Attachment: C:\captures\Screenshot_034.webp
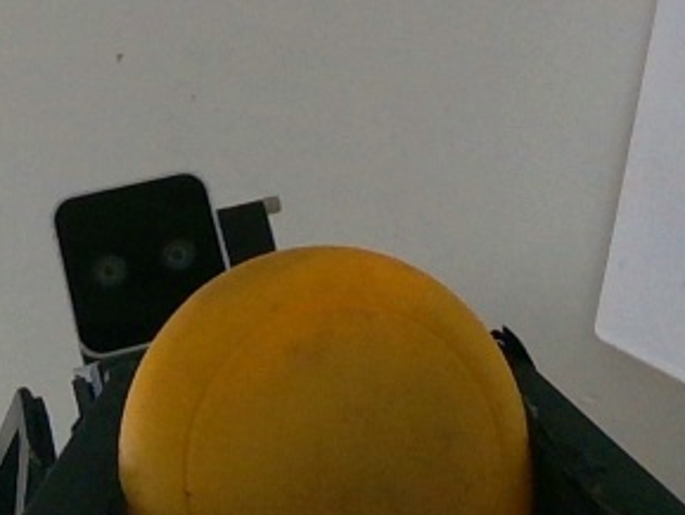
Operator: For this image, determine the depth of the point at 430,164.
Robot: ~77.9 cm
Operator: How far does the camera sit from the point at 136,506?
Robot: ~8.0 cm
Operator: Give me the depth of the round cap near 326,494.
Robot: ~8.2 cm
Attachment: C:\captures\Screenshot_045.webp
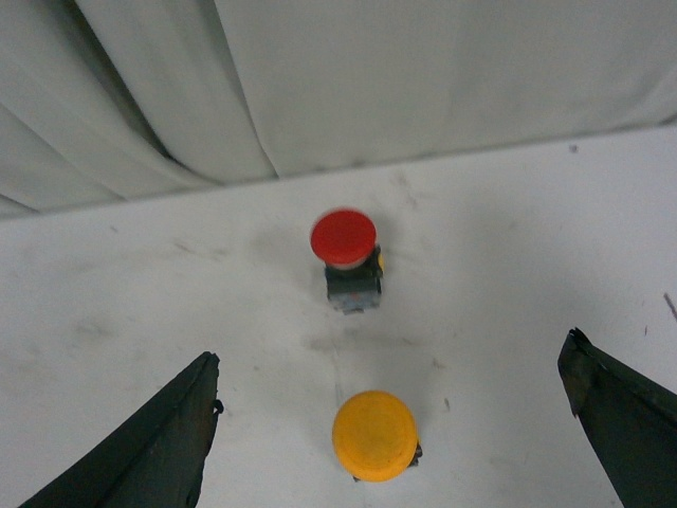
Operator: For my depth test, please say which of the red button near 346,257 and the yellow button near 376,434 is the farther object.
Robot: the red button
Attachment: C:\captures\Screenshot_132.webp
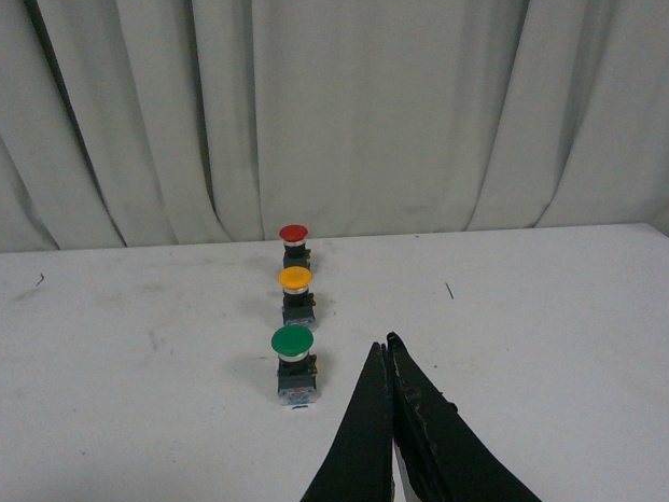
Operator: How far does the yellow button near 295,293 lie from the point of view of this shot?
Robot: ~47.3 cm
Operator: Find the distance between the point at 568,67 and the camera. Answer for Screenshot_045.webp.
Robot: ~27.2 cm
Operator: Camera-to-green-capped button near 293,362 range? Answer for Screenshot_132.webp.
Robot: ~38.2 cm
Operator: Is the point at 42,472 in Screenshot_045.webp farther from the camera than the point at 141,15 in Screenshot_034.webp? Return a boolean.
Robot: false
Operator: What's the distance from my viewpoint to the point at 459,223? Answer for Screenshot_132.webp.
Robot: ~70.4 cm
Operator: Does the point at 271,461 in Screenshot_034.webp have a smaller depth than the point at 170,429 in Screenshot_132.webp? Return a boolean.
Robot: true
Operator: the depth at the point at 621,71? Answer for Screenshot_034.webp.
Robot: ~78.8 cm
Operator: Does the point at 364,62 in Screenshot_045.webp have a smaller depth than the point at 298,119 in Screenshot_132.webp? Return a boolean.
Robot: true
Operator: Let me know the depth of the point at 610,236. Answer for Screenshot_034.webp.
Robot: ~80.1 cm
